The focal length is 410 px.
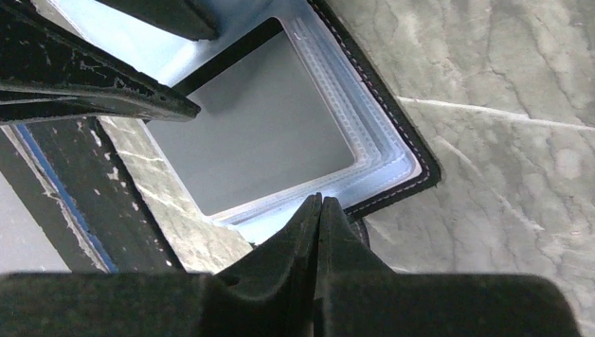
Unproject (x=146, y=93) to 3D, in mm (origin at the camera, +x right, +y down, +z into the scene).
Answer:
(-42, -21, 119)

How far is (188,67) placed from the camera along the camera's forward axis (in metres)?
0.15

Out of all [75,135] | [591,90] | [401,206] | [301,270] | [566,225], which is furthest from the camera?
[75,135]

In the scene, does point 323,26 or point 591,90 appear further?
point 323,26

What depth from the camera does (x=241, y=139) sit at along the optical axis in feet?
0.51

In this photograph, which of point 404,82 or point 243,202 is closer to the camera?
point 404,82

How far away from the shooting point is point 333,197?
144mm

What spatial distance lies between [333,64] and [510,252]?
3.58 inches

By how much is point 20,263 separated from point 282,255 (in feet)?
1.20

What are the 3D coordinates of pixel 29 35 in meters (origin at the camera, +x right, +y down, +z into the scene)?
(-0.051, -0.026, 0.083)

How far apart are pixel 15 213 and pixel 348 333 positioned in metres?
0.36

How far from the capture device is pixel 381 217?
6.37 inches

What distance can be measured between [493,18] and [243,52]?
79 mm

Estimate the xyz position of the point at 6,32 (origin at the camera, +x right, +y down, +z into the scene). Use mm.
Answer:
(-52, -25, 78)

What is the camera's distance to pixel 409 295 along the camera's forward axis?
0.03 meters

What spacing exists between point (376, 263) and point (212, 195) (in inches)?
4.24

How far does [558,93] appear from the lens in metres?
0.11

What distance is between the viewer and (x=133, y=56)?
16.4 centimetres

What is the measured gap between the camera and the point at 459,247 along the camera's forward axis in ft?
0.49

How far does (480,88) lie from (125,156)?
181 mm

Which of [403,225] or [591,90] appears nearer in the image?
[591,90]

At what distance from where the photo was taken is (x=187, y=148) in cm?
17.0

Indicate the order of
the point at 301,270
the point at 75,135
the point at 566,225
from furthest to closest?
the point at 75,135, the point at 566,225, the point at 301,270
